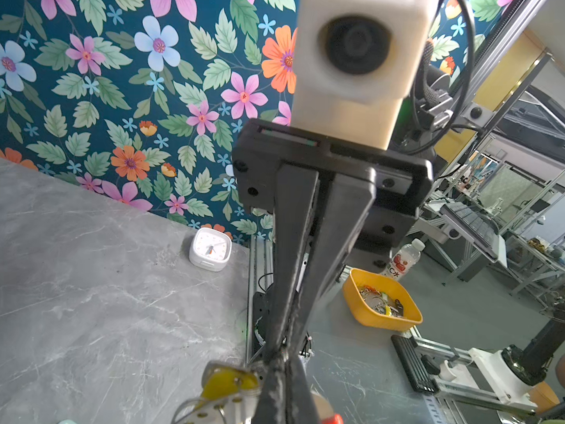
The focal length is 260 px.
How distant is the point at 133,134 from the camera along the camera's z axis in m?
0.640

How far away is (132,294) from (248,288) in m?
0.244

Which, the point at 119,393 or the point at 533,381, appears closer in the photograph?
the point at 119,393

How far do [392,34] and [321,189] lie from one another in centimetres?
7.0

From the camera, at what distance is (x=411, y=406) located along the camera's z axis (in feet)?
1.909

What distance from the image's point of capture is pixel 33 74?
0.566 metres

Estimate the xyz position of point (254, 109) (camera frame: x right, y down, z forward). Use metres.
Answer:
(-0.065, -0.226, 0.633)

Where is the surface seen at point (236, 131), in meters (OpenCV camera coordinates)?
(-0.114, -0.184, 0.656)

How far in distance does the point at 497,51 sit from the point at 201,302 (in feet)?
2.698

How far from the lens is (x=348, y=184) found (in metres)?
0.127

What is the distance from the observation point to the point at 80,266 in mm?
478

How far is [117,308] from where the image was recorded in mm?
450

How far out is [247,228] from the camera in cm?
79.4

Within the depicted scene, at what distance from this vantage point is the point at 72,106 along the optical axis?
0.601 m

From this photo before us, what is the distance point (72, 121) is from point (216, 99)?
0.330 metres

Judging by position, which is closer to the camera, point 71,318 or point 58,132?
point 71,318

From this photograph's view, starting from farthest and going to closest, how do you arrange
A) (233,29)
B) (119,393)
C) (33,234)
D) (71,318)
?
(233,29), (33,234), (71,318), (119,393)

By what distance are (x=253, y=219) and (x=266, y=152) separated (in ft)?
2.129

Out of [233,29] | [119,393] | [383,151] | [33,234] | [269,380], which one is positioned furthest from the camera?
[233,29]

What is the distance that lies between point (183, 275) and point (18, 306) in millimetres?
251

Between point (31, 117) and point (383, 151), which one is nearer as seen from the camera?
point (383, 151)

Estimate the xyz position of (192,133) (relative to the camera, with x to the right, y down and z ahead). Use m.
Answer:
(-0.218, -0.178, 0.651)

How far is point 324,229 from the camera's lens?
12.1 cm
